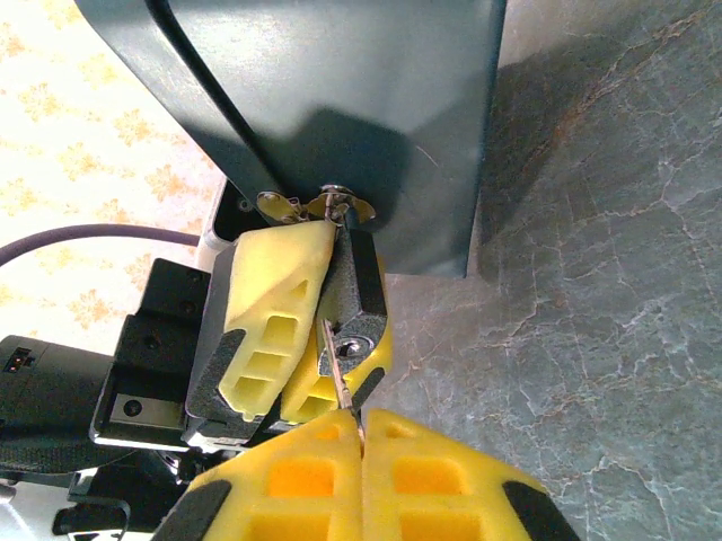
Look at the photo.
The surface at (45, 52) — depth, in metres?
0.640 m.
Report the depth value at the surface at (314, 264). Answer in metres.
0.118 m.
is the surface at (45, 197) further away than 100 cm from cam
Nope.
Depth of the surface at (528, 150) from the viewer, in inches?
7.6 in.
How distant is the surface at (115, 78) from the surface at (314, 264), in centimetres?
72.3 cm.
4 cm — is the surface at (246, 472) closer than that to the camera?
Nope.
